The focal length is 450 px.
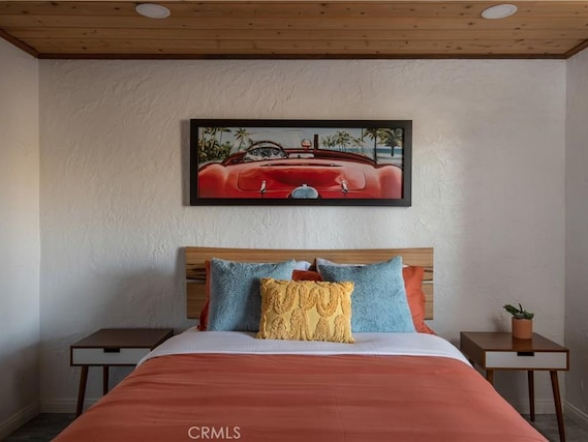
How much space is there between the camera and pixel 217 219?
9.74 feet

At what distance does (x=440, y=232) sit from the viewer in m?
2.93

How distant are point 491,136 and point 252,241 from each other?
169 centimetres

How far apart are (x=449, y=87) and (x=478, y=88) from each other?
19 cm

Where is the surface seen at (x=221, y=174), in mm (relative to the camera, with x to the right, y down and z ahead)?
(-466, -300, 2944)

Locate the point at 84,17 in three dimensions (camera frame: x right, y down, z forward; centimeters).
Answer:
(-109, -106, 239)

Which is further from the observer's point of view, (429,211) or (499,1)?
(429,211)

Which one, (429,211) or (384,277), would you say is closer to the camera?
(384,277)

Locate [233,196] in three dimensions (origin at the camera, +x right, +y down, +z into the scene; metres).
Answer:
(-0.39, -0.16, 2.94)

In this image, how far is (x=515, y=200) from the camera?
291cm

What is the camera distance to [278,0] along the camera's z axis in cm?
218

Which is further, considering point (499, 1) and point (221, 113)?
point (221, 113)

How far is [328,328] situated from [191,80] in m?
1.83

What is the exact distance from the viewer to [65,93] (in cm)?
299

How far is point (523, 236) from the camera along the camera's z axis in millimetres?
2912

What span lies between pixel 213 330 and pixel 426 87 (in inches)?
78.8

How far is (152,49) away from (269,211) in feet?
4.08

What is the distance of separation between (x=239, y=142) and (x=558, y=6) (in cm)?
189

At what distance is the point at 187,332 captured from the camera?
2424 mm

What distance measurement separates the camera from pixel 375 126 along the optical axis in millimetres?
2906

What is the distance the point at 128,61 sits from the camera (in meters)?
2.99
